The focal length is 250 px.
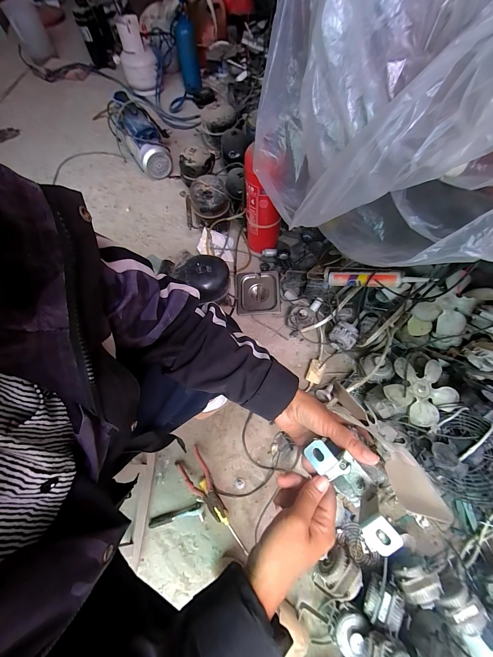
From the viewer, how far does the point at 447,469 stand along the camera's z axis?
0.615 meters

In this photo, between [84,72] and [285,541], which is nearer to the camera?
[285,541]

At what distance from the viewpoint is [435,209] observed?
0.384 m

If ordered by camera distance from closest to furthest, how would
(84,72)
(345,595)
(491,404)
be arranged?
(345,595) < (491,404) < (84,72)

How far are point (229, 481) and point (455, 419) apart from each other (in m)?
0.643

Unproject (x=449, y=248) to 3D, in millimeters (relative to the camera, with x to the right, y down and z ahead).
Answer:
(241, -96, 299)

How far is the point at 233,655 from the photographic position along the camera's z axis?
0.207m

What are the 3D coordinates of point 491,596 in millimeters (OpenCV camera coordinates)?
(546, 597, 560)

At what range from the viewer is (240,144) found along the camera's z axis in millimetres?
1082

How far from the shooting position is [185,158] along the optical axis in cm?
98.1

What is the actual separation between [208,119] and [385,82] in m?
1.004

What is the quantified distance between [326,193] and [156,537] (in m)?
0.895

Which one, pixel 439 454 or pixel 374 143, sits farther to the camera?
pixel 439 454

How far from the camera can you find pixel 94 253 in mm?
192

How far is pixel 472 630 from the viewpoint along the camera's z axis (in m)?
0.509

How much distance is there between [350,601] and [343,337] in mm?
629

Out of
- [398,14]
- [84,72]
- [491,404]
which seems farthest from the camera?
[84,72]

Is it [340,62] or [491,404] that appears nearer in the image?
[340,62]

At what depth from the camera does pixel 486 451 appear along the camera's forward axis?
655 mm

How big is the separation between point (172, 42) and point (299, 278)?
1.374 metres

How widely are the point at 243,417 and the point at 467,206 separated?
2.268 feet

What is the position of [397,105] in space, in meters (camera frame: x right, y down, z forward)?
(0.189, -0.278, 0.314)

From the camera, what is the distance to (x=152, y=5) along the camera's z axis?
132.8 centimetres
